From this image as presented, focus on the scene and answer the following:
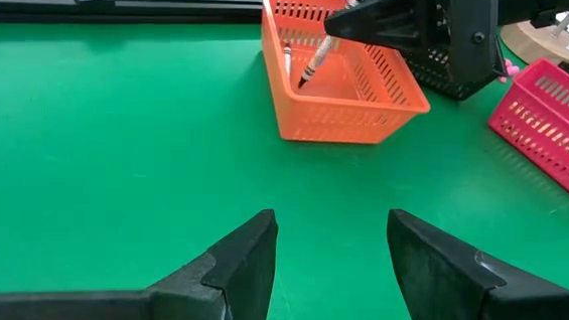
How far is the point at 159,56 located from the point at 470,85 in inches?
12.05

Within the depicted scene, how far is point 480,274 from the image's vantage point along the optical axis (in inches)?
2.38

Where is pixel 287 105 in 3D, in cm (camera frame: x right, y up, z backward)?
(0.2, 3.8, -22.9)

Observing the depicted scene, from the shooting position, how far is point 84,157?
0.208m

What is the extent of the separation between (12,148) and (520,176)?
41.3cm

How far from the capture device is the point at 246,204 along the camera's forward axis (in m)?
0.218

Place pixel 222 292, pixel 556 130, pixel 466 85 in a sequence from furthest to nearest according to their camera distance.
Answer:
pixel 466 85
pixel 556 130
pixel 222 292

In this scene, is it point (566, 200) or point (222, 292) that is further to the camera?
point (566, 200)

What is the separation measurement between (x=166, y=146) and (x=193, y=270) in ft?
0.580

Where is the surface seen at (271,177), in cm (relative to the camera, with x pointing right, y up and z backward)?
(-0.9, -1.3, -23.6)

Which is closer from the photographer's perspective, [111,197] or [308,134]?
[111,197]

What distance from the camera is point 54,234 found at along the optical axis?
176 mm

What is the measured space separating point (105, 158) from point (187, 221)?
0.222 feet

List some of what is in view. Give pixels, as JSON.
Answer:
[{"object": "grey crayon", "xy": [314, 61]}]

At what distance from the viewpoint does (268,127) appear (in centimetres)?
26.6

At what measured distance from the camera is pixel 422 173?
28.0 cm

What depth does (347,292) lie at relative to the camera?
0.198 metres

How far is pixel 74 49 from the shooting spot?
0.861 feet
